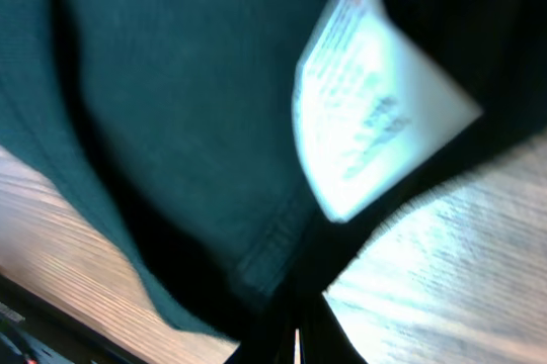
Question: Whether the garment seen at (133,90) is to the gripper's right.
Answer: No

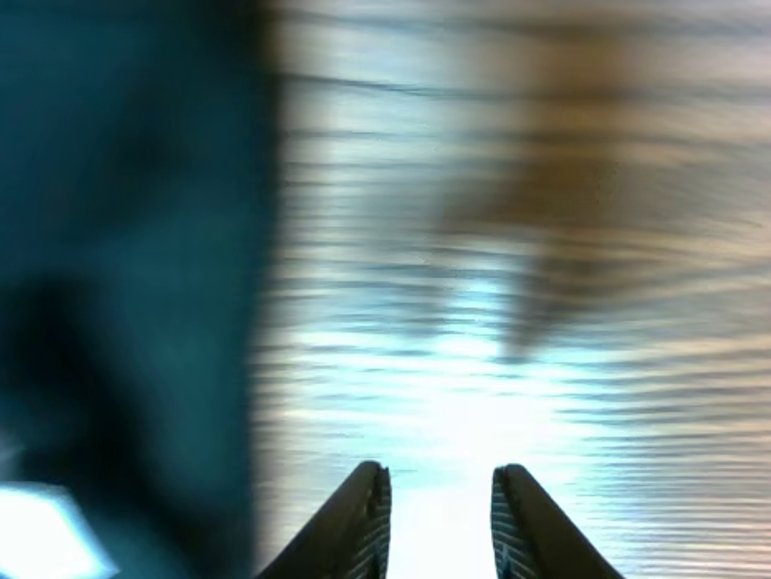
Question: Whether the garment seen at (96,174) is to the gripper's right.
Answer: No

